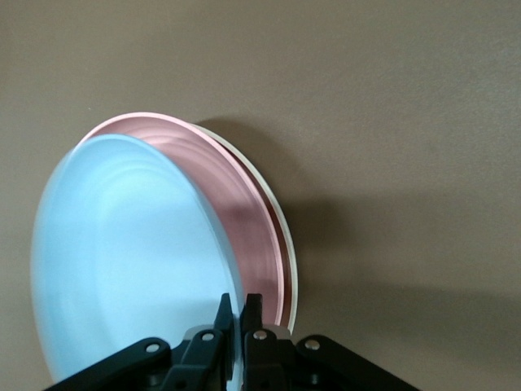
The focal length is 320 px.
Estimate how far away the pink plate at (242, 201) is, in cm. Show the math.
Physical size ≈ 14.1 cm
Edge pixels: (125, 114), (296, 280)
Size in pixels = √((296 - 125)² + (280 - 114)²) = 238 px
Depth = focal length · physical size / size in pixels = 320 · 14.1 / 238 = 19.0 cm
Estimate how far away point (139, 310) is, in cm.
20.0
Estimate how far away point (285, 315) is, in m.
0.171
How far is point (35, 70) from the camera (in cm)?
30.6
